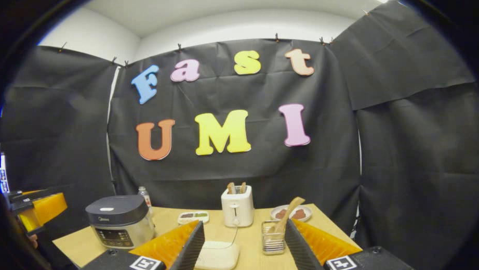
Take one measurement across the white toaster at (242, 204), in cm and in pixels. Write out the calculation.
Real size ≈ 13.4 cm
Edge pixels: (222, 207), (253, 203)
Size in the image = √((253 - 222)² + (207 - 203)²) = 31 px
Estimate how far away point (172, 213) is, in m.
0.83
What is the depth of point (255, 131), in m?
1.03
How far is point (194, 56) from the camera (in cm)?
104.8
